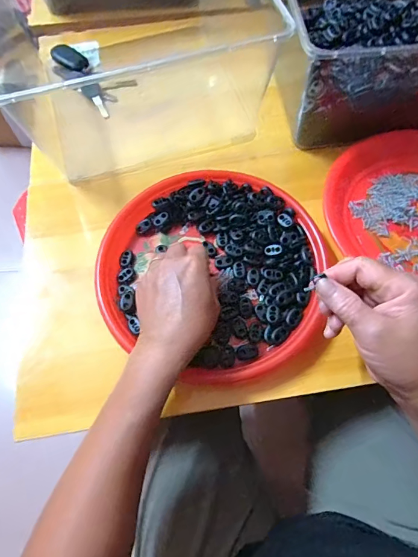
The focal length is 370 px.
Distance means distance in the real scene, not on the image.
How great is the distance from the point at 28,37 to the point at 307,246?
55.8cm

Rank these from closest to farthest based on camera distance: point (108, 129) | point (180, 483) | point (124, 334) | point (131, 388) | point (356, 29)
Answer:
point (131, 388) → point (124, 334) → point (180, 483) → point (356, 29) → point (108, 129)

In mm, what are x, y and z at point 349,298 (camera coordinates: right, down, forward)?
(104, 15, 272)

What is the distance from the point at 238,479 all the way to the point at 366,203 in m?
0.35

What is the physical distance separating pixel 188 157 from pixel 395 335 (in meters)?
0.35

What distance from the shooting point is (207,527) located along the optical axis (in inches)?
14.71

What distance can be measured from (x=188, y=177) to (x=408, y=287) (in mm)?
268

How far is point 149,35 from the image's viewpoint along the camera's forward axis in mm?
583

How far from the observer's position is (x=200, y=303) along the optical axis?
311 millimetres

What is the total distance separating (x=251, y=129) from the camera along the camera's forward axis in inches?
19.11

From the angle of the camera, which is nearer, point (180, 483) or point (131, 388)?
point (131, 388)

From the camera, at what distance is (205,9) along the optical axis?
22.64 inches

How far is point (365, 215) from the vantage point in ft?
1.41

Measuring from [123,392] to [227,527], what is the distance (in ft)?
0.67

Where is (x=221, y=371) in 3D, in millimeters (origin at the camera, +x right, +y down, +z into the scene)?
(13, 91, 359)

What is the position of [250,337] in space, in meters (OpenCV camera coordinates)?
(0.042, 0.060, 0.371)

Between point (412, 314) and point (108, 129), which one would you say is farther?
point (108, 129)

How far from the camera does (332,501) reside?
1.301 feet

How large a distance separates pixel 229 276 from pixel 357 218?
0.17 metres

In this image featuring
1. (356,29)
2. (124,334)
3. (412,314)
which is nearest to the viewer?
(412,314)

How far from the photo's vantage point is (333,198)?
16.84 inches

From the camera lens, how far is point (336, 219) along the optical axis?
16.55 inches

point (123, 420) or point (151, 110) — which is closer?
point (123, 420)
